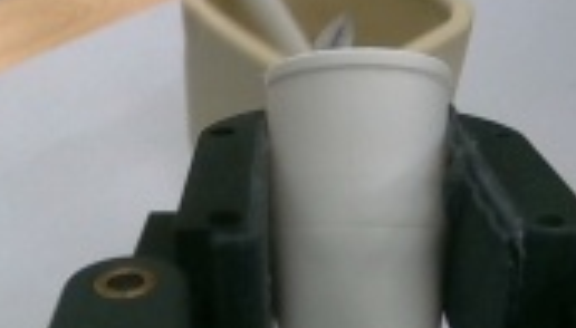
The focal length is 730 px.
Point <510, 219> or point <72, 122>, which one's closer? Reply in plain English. Looks like point <510, 219>.
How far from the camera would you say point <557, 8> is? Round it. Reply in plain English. Close to 47cm.
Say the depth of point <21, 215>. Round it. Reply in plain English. 31cm from the camera.
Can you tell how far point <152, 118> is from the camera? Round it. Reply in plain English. The depth is 37cm.
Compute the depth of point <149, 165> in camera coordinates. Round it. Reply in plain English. It's about 34cm away.
